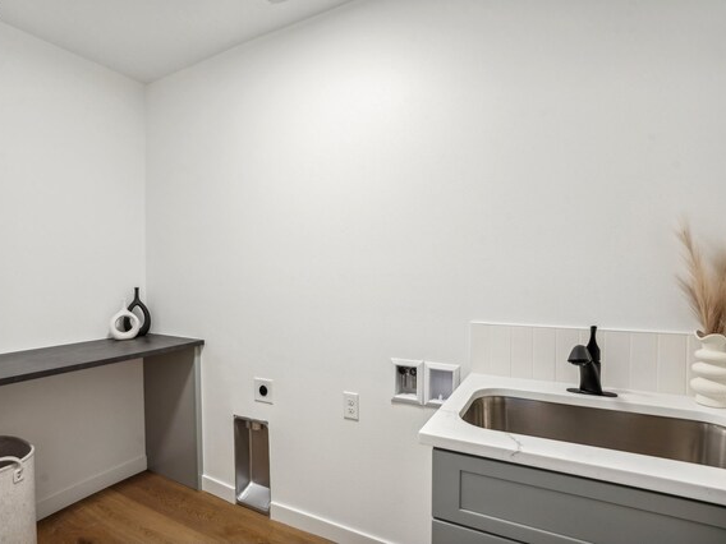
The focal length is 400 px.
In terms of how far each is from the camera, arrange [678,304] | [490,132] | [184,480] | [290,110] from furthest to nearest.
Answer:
[184,480], [290,110], [490,132], [678,304]

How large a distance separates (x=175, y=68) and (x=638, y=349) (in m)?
2.61

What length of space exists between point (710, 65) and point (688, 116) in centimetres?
15

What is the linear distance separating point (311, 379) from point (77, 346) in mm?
1283

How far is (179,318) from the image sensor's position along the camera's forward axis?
2331mm

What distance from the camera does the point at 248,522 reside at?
195 centimetres

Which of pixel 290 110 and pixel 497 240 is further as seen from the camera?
pixel 290 110

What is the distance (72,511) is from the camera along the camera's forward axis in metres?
2.01

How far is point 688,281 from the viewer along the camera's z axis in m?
1.25

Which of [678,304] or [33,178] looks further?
[33,178]

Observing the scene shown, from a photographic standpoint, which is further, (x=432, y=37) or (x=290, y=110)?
(x=290, y=110)

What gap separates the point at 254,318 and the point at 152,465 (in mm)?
1259

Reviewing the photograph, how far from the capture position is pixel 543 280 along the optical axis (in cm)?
143

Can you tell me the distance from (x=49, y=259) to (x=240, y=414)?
1.27 metres

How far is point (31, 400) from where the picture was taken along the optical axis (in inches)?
75.7

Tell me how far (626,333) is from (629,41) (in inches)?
36.7

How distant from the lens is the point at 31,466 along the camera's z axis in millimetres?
1583

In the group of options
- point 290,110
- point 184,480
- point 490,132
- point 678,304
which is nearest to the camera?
point 678,304

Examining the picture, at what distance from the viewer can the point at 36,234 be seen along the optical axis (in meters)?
1.96

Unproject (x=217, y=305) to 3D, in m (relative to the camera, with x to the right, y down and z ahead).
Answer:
(-0.80, 0.19, 2.17)

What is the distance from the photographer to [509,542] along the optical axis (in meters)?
0.91

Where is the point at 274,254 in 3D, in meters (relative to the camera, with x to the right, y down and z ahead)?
(-0.44, -0.09, 1.97)

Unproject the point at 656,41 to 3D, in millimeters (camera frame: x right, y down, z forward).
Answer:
(906, -714, 1270)
